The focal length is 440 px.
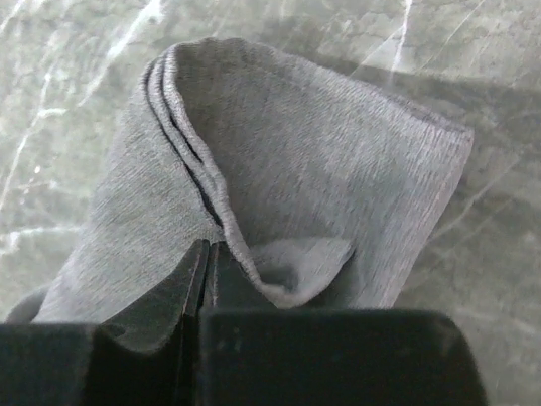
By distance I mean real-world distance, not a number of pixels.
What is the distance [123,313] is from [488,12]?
124 mm

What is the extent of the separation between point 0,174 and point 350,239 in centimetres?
25.7

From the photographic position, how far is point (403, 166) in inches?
5.27

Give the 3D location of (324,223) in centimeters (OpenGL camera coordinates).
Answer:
(1.8, -0.7, -15.4)

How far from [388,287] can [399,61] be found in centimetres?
7.0

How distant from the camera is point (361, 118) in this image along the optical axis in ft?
0.463

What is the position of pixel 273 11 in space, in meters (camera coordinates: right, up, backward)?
(0.001, 0.071, -0.162)

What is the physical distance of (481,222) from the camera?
0.133m

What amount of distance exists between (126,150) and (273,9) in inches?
3.14

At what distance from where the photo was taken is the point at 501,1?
4.90 inches

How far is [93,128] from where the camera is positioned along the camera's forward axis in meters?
0.227

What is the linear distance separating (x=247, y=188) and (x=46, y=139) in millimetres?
158

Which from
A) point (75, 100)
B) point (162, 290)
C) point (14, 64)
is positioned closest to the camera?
point (162, 290)

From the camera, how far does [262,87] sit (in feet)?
0.518

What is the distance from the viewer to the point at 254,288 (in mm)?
98

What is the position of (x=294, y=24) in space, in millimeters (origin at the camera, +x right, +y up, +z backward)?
(8, 64, -158)

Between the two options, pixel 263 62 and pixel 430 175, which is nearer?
pixel 430 175

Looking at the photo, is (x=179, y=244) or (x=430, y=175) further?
(x=179, y=244)

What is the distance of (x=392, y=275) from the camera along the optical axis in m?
0.136

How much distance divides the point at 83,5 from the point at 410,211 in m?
0.197

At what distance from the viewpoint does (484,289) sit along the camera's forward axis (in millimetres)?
135

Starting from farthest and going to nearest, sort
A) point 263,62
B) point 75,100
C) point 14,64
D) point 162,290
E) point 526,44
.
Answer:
point 14,64
point 75,100
point 263,62
point 526,44
point 162,290

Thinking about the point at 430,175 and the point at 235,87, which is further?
the point at 235,87
